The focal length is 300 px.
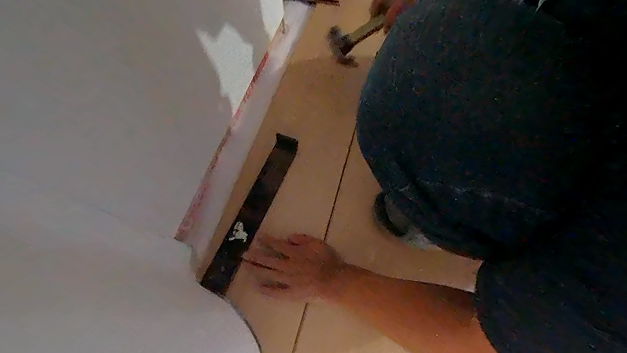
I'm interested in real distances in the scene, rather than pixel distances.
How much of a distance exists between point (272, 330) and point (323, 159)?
334 millimetres

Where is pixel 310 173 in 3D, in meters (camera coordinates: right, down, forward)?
(-0.007, -0.007, 0.618)

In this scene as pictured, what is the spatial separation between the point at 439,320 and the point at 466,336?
32 millimetres

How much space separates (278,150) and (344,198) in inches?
6.80

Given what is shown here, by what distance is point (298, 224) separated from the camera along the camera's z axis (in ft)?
1.873

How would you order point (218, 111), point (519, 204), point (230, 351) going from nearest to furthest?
point (519, 204)
point (230, 351)
point (218, 111)

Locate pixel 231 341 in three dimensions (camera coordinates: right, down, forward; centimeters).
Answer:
(-13.7, 27.3, 49.2)

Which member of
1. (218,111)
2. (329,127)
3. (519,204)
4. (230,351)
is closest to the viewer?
(519,204)

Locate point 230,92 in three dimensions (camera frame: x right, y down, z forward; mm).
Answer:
(-167, -167, 592)

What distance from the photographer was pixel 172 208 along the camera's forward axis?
0.525 metres

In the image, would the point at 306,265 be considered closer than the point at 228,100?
Yes

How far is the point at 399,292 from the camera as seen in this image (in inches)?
14.96

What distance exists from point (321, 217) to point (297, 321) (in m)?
0.185

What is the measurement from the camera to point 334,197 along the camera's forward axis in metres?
0.589

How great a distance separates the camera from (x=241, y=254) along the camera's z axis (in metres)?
0.551

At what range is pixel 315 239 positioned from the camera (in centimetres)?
55.0

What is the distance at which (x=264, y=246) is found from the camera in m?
0.554

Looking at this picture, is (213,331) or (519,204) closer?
(519,204)

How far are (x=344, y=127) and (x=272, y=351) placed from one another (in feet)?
1.457

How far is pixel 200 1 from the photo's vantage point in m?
0.442

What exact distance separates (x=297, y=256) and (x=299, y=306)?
0.084 metres

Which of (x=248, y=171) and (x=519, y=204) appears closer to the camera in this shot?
(x=519, y=204)

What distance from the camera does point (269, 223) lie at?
57.6 cm
